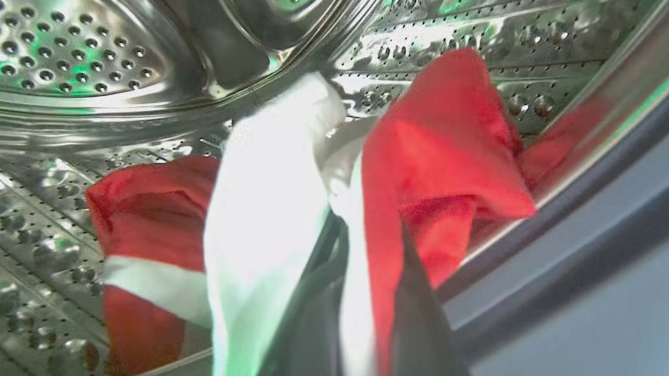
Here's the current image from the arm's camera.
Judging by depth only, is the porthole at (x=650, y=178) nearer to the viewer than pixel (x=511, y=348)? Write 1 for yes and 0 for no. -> 1
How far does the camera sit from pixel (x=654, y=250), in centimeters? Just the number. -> 10.9
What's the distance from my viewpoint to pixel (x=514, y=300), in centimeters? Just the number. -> 14.2
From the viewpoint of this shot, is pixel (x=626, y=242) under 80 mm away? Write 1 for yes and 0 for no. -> 0
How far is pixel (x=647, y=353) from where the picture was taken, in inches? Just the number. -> 4.2
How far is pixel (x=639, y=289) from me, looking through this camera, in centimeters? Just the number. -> 11.1
